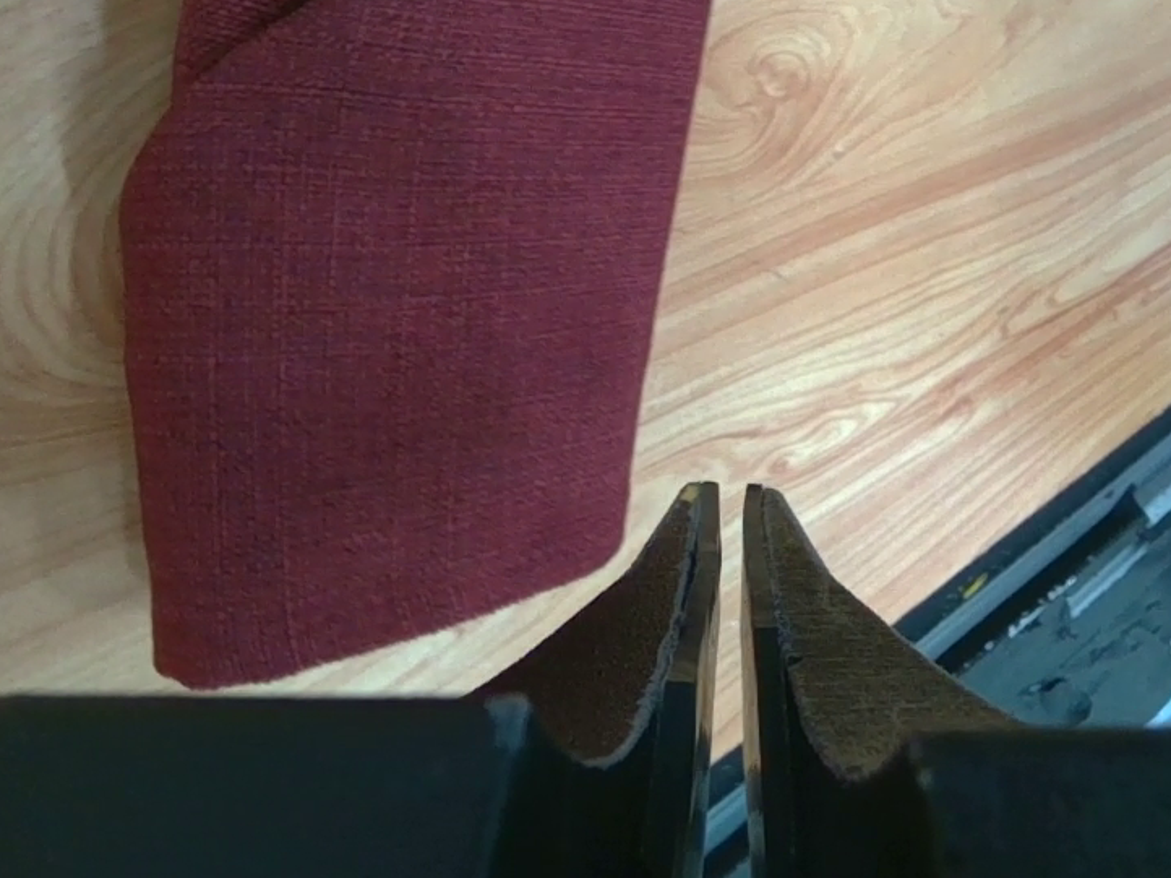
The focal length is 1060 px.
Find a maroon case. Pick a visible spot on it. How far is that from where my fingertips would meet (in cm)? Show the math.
Where the fingertips would meet: pixel (731, 516), depth ≈ 14.9 cm
Maroon case: pixel (391, 273), depth ≈ 15.5 cm
Forward = object depth − fingertip depth = 15.5 − 14.9 = 0.6 cm
Right of the fingertips ≈ -5.0 cm
Down from the fingertips ≈ -3.5 cm
Distance = √(forward² + right² + down²) = √(0.6² + (-5.0)² + (-3.5)²) = 6.1 cm
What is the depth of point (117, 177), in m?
0.147
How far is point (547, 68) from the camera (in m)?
0.162
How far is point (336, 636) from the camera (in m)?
0.165
